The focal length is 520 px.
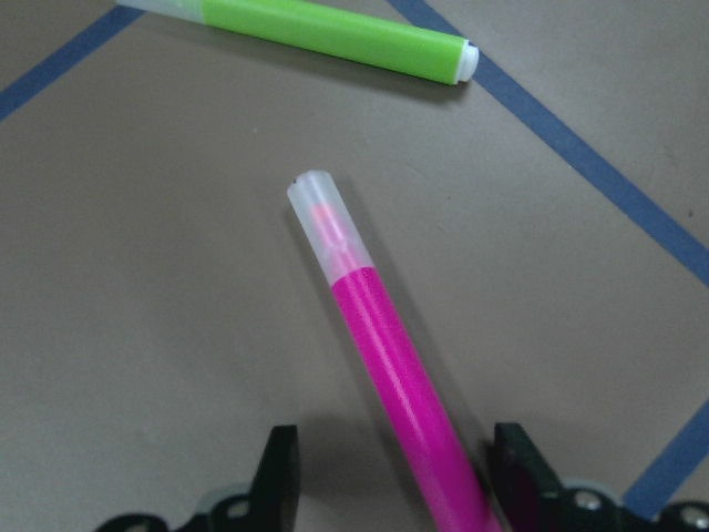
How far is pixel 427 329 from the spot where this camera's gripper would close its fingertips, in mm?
39

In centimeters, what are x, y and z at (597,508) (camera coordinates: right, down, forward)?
(5.0, 5.0, 10.6)

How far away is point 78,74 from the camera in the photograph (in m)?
0.19

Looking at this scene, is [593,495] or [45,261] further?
[45,261]

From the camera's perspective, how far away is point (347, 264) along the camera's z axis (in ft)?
0.51

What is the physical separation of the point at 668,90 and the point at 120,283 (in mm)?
199

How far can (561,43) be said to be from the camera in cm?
18.7

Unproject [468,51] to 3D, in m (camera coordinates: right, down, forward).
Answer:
(0.037, -0.071, 0.171)

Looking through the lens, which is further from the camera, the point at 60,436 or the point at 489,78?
the point at 489,78

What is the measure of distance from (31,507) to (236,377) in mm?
70

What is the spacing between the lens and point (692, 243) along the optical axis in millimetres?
167

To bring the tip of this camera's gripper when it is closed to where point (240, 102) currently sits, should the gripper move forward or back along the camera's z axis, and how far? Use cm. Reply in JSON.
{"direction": "forward", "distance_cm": 2.2}

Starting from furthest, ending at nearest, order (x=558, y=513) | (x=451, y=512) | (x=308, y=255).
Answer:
(x=308, y=255) → (x=451, y=512) → (x=558, y=513)

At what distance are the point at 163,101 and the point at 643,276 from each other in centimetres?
17.3

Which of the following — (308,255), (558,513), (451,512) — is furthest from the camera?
(308,255)

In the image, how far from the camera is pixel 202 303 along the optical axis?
0.17 m

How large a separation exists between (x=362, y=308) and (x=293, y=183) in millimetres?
49

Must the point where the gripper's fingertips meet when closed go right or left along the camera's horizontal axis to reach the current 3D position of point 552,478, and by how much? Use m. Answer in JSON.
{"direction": "right", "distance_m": 0.034}

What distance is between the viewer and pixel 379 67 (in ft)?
0.60

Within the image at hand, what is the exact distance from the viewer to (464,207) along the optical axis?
0.17 m

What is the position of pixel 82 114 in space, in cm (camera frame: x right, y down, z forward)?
(-9.7, -5.4, 18.3)

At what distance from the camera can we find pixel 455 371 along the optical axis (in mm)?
158

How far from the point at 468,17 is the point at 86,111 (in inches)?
5.60

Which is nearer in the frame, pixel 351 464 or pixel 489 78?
pixel 351 464

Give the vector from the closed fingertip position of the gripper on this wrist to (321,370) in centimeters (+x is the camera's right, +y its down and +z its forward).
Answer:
(-2.3, -2.5, -0.1)

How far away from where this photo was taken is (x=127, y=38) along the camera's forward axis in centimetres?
19.0

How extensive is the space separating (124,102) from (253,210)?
63mm
